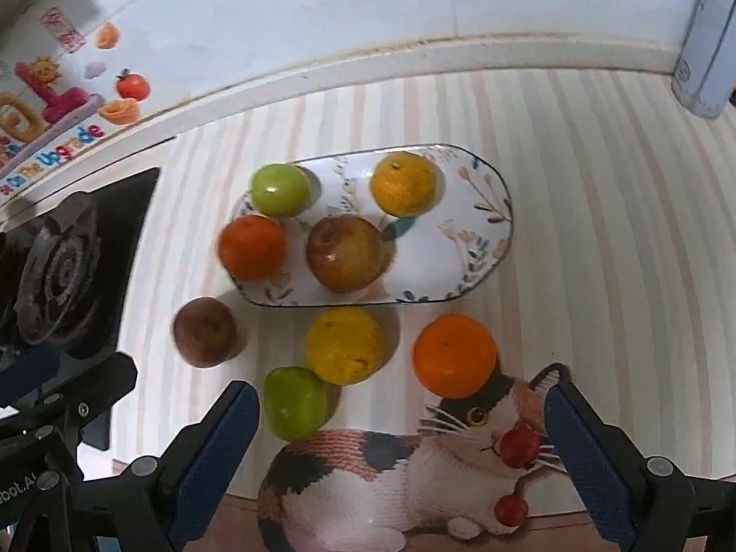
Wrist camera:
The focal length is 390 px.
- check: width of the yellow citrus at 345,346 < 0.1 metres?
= yes
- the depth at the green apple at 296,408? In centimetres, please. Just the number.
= 27.4
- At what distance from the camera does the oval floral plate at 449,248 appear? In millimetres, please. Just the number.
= 338
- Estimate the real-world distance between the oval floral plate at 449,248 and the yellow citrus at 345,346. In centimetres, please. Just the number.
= 13.0
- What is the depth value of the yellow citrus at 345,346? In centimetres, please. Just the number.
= 27.2
